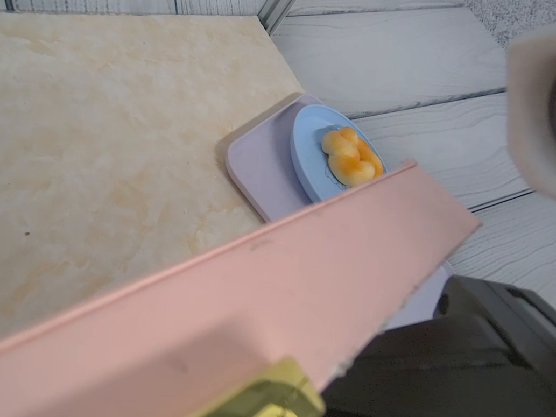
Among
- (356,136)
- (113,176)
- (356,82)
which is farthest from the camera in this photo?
(356,82)

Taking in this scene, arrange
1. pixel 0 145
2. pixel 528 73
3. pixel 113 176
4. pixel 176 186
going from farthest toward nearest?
pixel 176 186 > pixel 113 176 > pixel 0 145 > pixel 528 73

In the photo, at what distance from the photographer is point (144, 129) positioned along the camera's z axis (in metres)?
0.367

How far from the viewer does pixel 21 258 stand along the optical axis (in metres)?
0.232

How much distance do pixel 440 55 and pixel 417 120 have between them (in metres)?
0.085

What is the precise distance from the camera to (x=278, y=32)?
67.6cm

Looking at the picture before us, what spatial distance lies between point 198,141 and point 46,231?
0.205m

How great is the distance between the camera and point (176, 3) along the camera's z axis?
474 millimetres

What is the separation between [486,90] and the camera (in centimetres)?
58.8

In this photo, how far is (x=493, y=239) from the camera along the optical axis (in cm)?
62.1

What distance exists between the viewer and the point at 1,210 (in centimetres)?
23.6

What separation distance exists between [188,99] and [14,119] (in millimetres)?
203

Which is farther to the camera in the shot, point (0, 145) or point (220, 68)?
point (220, 68)

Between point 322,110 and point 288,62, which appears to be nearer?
point 322,110

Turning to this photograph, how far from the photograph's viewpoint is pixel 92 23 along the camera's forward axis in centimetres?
38.4

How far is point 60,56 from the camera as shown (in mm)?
335

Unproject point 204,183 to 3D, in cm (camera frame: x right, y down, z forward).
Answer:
(-8.1, -2.4, 39.0)

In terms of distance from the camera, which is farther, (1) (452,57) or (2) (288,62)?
(2) (288,62)

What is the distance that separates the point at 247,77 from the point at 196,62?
8.7 cm

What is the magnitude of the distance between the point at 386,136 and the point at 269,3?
0.276 metres

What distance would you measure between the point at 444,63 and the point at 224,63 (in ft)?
1.034

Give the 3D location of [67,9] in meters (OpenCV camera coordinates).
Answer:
(-0.225, -0.199, 0.361)

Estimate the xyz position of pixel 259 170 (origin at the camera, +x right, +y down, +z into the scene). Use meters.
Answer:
(-0.026, -0.042, 0.456)
